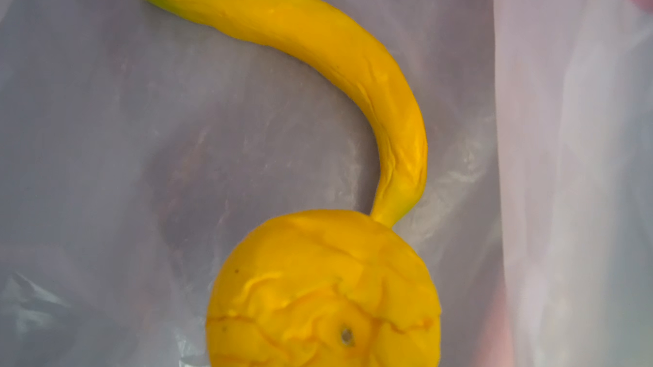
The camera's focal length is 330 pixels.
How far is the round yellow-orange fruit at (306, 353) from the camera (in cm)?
7.3
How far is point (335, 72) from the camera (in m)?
0.170
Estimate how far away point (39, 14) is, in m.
0.173
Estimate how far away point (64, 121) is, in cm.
17.4
